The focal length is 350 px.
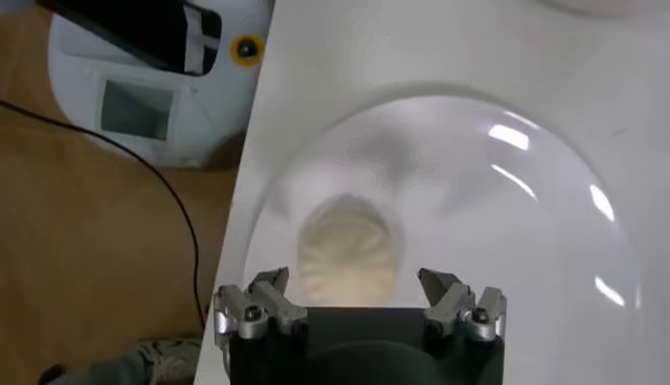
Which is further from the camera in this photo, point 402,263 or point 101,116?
point 101,116

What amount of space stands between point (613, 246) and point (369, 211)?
20.8 cm

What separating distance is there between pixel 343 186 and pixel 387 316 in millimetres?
149

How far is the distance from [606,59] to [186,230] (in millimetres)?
1060

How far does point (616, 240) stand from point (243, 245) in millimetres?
315

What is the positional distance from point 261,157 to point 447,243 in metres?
0.18

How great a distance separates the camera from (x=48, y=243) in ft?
3.50

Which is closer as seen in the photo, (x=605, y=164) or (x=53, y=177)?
(x=605, y=164)

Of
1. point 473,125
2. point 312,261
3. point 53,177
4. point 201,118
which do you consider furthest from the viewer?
point 53,177

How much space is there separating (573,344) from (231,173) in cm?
96.6

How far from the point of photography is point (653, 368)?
29.5cm

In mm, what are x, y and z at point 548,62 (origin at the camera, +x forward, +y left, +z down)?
(315, -192, -123)

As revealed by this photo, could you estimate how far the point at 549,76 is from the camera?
0.31 meters

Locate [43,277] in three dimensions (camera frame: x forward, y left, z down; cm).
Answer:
(106.0, 91.1, 25.0)

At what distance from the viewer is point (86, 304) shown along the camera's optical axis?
3.459 ft

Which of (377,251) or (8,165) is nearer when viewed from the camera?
(377,251)

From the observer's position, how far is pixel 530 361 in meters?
0.29

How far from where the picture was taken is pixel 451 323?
0.496 feet

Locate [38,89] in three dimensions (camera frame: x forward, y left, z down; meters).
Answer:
(1.092, 0.954, -0.340)

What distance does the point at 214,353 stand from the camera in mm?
292

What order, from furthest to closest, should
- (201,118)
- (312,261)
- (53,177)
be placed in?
(53,177) → (201,118) → (312,261)

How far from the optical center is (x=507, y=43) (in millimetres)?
317

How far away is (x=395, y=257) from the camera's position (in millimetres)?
297
